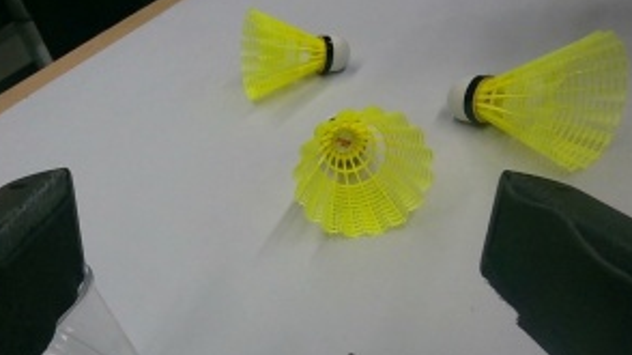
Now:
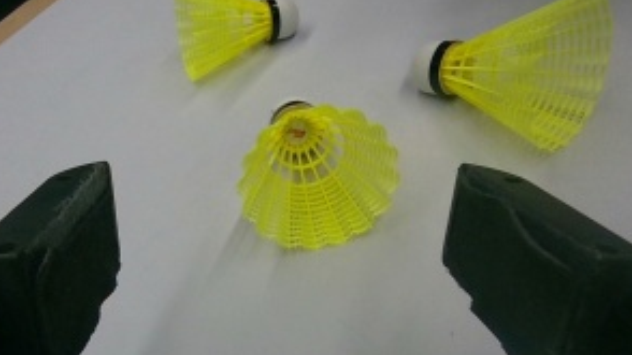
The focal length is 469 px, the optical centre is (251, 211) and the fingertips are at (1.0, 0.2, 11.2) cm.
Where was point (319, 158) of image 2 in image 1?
[361, 164]
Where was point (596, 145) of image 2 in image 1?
[613, 169]
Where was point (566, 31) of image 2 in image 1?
[587, 71]
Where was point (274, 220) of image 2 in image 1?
[320, 208]
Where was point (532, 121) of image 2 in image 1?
[555, 146]
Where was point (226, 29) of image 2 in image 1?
[285, 57]
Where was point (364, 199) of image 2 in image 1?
[401, 197]
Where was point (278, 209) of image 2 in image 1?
[324, 200]
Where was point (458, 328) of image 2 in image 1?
[478, 305]
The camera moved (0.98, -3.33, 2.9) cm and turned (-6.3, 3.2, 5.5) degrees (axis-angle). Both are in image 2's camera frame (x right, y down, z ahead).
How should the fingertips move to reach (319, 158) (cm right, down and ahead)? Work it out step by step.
Same point in image 1: (361, 164)
Lens distortion: small
With the camera's turn undone = (361, 164) rotated by (6.3, -3.2, -5.5) degrees = (328, 103)
Shift in y = 103 - 158 = -55 px
Pixels from centre = 103 - 211 = -108 px
Depth = (focal length · move down - pixels from centre · move ahead) / shift = (469 · (-3.33) - (-108) · 2.9) / (-55) = (-1561.77 - (-313.2)) / (-55) = -1248.57 / (-55) = 22.7 cm
Right of the camera = (x - centre x) · depth / focal length = (319 - 251) · 22.7 / 469 = 3.3 cm
Down from the camera = (y - centre y) · depth / focal length = (158 - 211) · 22.7 / 469 = -2.6 cm
From the fingertips = (right, down, depth) - fingertips = (3.3, -2.6, 22.7) - (1.0, 0.2, 11.2) = (2.3, -2.8, 11.5) cm
Between the fingers? no
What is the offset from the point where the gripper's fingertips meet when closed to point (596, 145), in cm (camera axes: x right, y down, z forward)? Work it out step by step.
Same point in image 1: (613, 169)
Lens distortion: small
With the camera's turn undone = (613, 169) rotated by (6.3, -3.2, -5.5) degrees = (572, 86)
Shift in y = 86 - 145 = -59 px
Pixels from centre = 86 - 211 = -125 px
Depth = (focal length · move down - pixels from centre · move ahead) / shift = (469 · (-3.33) - (-125) · 2.9) / (-59) = (-1561.77 - (-362.5)) / (-59) = -1199.27 / (-59) = 20.3 cm
Right of the camera ≈ 15.1 cm
Down from the camera ≈ -2.9 cm
From the fingertips = (right, down, depth) - fingertips = (15.1, -2.9, 20.3) - (1.0, 0.2, 11.2) = (14.1, -3.1, 9.1) cm
Between the fingers? no
